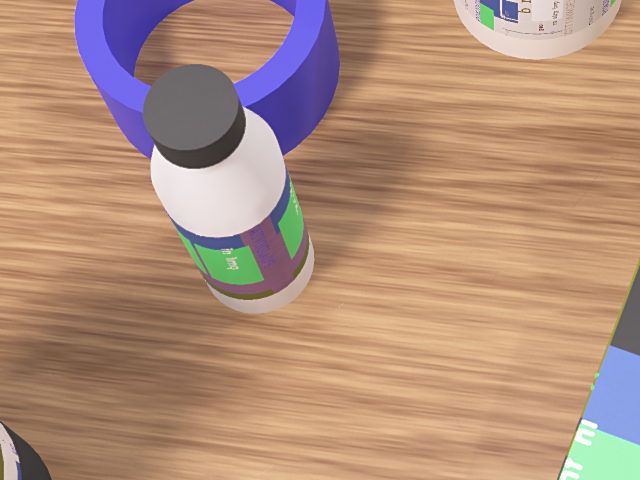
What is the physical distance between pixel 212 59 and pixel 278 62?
6.8 cm

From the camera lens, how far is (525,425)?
0.489m

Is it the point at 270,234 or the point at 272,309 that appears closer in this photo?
the point at 270,234

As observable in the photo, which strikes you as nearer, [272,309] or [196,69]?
[196,69]

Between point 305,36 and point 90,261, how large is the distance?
0.124 metres

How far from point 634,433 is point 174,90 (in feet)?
0.579

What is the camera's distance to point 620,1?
55.0cm

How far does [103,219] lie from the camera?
1.786 feet

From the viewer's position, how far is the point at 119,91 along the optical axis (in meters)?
0.511

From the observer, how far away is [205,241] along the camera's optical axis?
0.458 m

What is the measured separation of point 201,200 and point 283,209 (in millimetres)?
38

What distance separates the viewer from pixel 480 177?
531 millimetres

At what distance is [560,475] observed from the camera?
0.415 metres

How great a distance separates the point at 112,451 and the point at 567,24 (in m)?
0.238

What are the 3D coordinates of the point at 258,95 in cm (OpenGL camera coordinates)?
(-2.3, 5.3, -50.2)

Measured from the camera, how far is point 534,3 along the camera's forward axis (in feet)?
1.677

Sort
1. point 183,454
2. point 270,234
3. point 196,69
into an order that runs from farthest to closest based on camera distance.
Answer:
point 183,454, point 270,234, point 196,69

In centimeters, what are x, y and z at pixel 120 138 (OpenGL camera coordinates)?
(-8.2, 4.2, -55.8)

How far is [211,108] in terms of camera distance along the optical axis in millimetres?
414

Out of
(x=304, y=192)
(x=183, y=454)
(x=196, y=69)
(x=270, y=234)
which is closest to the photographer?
(x=196, y=69)

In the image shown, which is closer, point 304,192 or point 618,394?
point 618,394

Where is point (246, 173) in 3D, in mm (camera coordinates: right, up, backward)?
(-23, 21, -432)

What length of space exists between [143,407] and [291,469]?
6.2 centimetres
